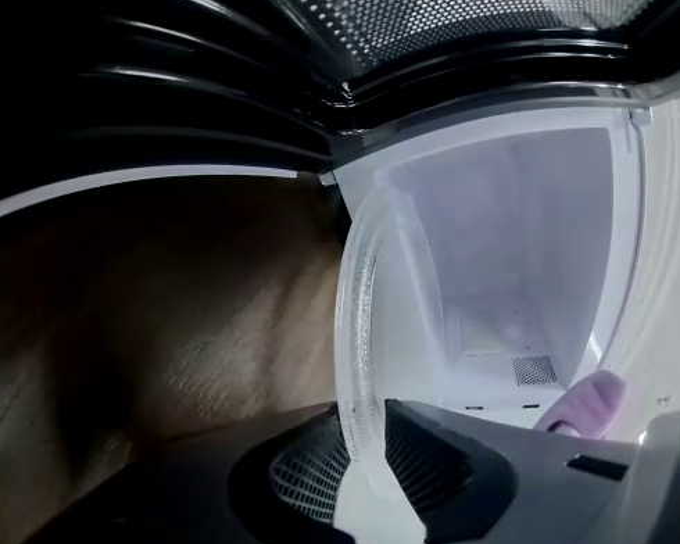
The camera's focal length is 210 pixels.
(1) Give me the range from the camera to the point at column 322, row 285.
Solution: ~6.2 in.
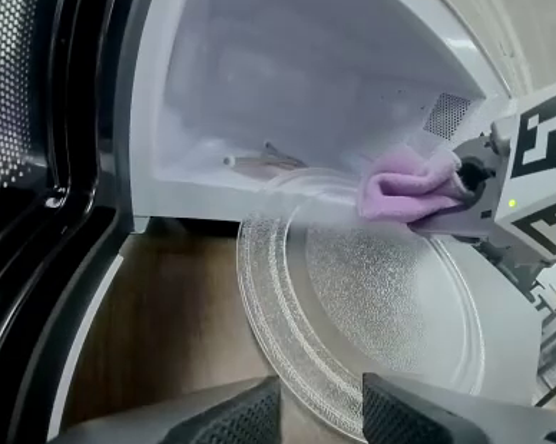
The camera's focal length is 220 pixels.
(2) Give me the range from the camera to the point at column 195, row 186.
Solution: ~6.5 in.
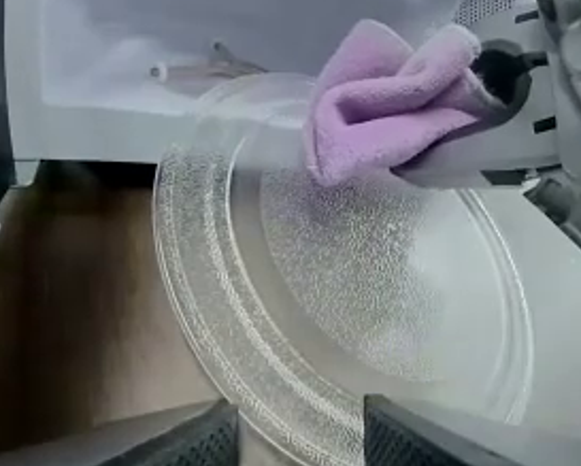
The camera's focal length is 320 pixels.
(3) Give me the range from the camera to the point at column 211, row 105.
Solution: ~6.8 in.
